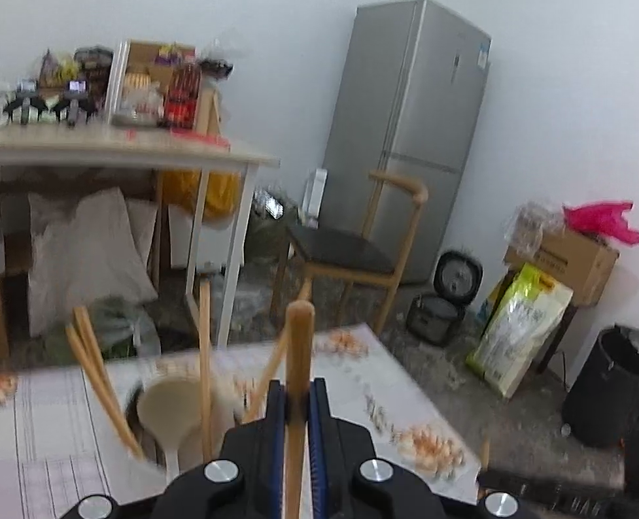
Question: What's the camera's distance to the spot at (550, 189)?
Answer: ~185.1 centimeters.

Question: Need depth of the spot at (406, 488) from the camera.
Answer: ~6.9 centimeters.

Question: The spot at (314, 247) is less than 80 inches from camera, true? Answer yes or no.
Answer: Yes.

